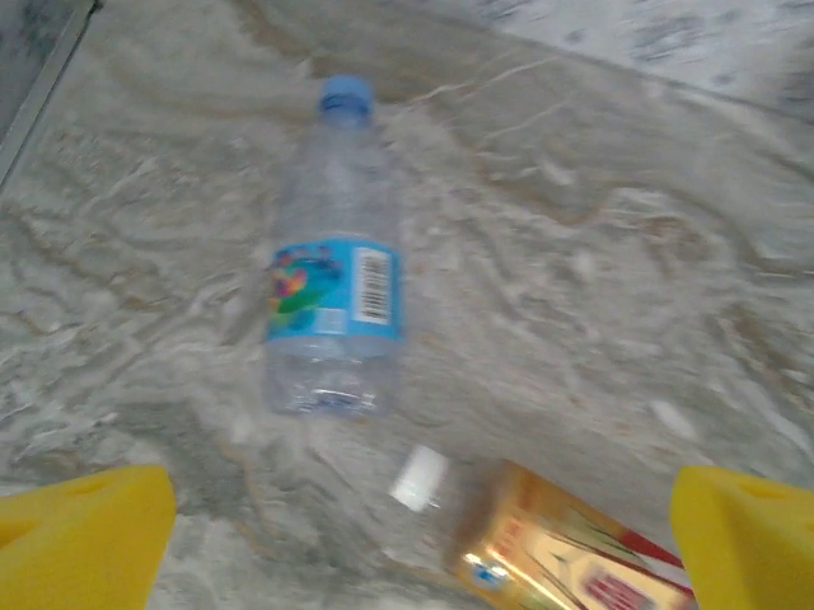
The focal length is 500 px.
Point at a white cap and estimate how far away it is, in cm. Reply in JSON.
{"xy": [413, 488], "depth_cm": 27.5}
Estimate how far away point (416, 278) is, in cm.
31.6
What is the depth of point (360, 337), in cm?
23.6
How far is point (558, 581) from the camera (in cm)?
21.8
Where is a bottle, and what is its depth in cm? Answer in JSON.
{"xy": [335, 305], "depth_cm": 23.4}
